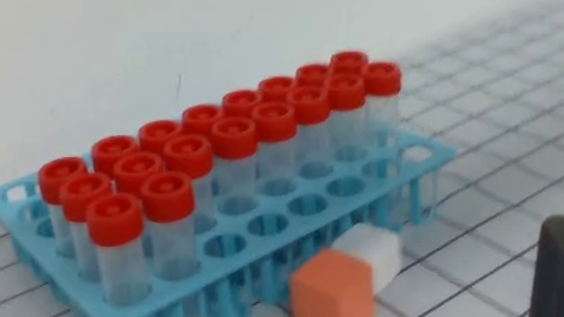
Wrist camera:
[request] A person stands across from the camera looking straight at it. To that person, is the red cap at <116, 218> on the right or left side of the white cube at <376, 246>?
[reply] right
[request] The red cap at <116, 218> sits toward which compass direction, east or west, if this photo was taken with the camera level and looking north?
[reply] west
